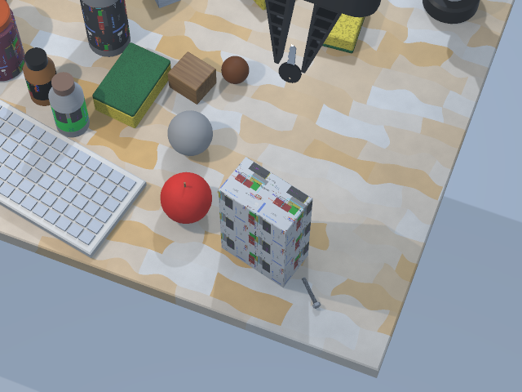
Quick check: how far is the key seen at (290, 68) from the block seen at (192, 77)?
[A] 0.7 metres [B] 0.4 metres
B

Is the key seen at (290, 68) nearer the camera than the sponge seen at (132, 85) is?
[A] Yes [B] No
A

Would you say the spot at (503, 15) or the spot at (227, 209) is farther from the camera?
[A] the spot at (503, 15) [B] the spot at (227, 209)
A

